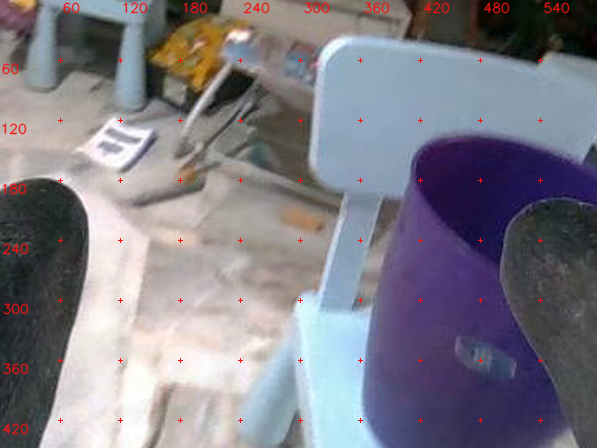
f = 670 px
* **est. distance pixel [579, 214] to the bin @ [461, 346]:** 0.516 meters
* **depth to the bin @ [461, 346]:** 0.590 meters
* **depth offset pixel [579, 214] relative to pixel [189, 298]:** -1.169 meters
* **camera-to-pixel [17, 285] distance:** 0.069 meters
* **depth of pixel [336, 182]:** 0.827 meters
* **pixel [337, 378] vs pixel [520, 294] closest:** Pixel [520, 294]
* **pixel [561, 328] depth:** 0.090 meters
